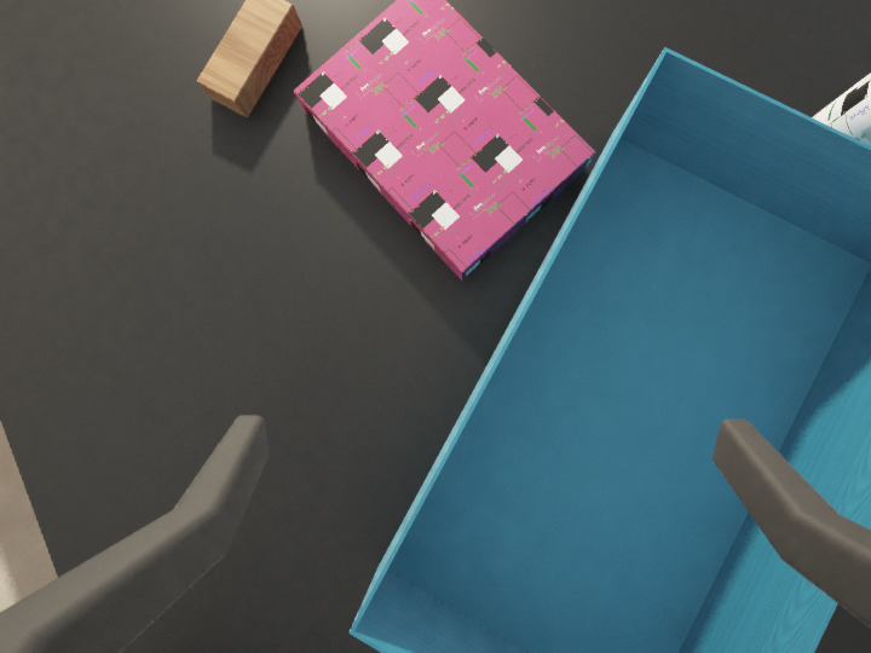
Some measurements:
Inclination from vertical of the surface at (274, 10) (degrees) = 90
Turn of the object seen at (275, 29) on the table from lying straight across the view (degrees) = 61
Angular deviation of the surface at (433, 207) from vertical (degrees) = 90
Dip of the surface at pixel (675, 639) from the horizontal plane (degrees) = 1
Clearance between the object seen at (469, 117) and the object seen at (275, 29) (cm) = 4
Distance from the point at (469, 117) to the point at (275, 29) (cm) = 16
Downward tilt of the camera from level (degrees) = 84
